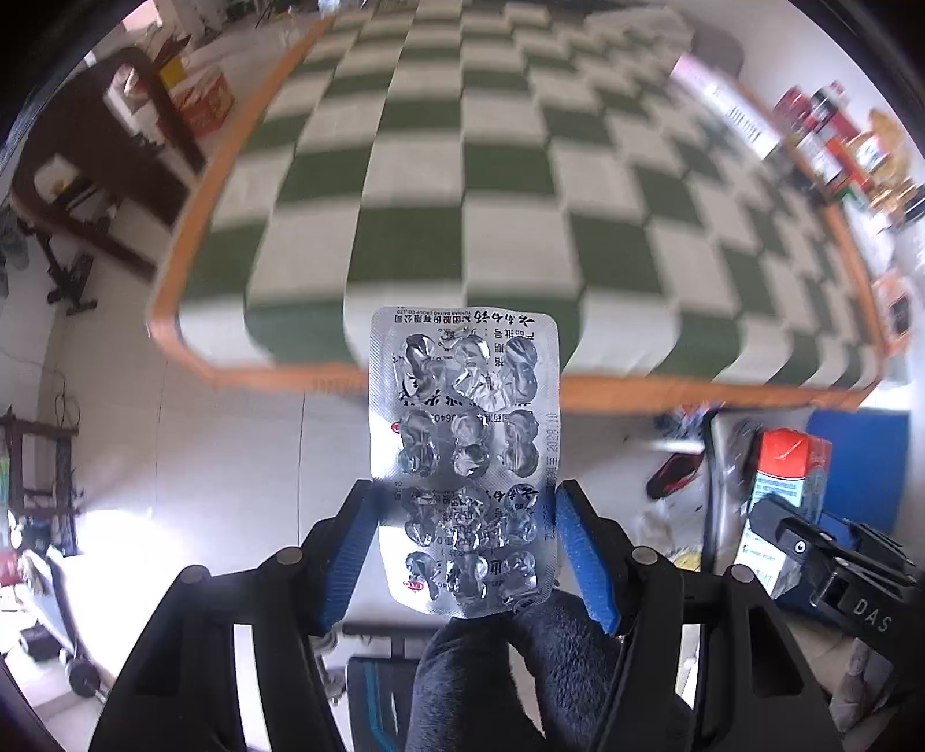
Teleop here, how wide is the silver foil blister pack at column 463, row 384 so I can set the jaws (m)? roughly 0.065m
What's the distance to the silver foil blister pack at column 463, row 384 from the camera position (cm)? The depth is 11.8cm.
